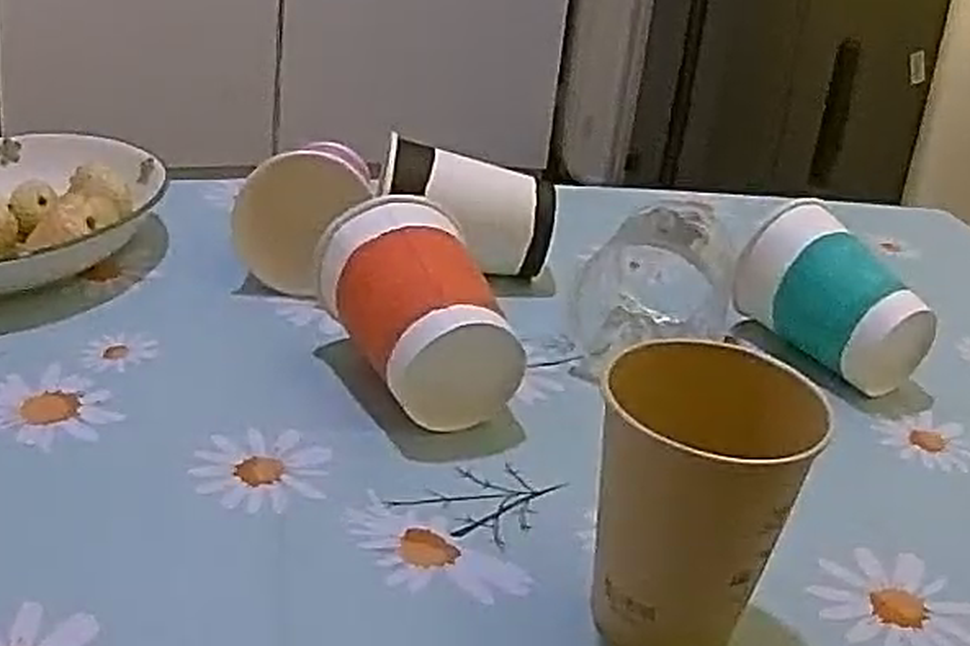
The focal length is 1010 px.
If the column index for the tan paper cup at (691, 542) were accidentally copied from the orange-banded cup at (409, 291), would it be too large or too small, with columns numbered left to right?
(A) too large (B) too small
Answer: (B) too small
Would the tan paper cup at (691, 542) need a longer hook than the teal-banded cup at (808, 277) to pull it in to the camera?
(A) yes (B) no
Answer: (B) no
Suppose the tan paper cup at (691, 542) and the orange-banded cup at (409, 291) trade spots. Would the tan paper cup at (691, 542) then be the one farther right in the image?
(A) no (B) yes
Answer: (A) no
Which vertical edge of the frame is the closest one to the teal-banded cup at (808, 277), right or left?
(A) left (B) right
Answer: (B) right
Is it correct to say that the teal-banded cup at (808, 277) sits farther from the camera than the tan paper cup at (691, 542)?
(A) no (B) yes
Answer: (B) yes
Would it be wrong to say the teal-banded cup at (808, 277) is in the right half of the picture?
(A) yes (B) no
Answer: (B) no
